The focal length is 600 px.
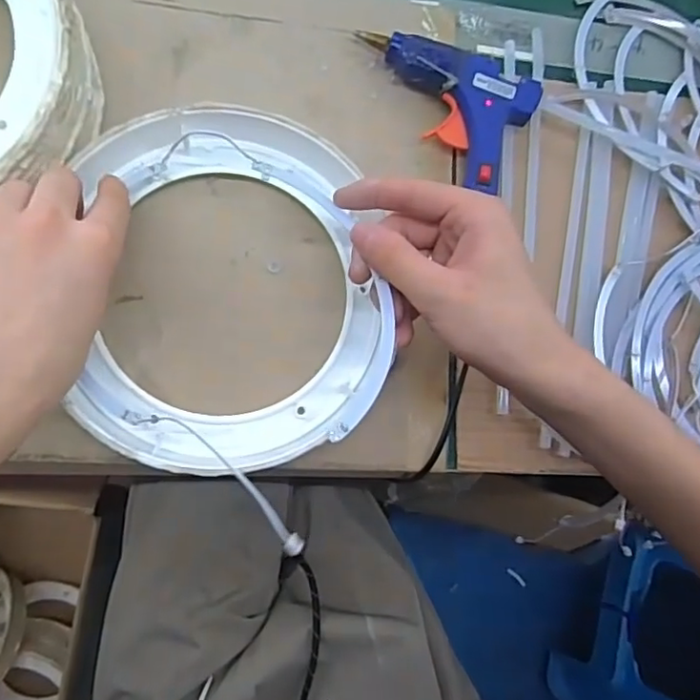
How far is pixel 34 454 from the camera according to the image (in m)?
0.351

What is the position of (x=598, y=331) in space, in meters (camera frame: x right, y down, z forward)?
(0.170, -0.013, 0.407)

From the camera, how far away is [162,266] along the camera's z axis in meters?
0.377

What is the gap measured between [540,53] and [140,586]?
486mm

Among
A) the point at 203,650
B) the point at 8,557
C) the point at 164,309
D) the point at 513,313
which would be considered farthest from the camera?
the point at 8,557

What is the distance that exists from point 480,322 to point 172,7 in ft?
1.005

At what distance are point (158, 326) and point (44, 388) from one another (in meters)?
0.105

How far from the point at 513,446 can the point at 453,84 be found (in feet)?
0.802

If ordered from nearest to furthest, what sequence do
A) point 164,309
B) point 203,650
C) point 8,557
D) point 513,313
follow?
point 513,313 → point 164,309 → point 203,650 → point 8,557

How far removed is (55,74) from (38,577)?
98.4 cm

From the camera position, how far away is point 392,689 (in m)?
0.440

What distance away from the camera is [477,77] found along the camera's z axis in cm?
39.8

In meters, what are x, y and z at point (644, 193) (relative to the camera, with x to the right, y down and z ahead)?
(0.215, -0.115, 0.435)

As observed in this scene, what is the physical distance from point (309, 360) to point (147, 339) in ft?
0.331

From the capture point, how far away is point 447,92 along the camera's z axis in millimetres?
404

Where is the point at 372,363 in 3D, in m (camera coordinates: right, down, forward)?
(0.014, 0.009, 0.372)

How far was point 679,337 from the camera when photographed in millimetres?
421

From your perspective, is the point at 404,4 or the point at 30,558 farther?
the point at 30,558

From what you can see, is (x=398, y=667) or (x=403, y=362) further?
(x=398, y=667)

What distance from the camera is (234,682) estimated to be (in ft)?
1.402

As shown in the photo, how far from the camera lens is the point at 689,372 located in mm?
417

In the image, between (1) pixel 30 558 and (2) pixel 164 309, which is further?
(1) pixel 30 558

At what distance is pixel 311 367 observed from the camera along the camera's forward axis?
37.8cm
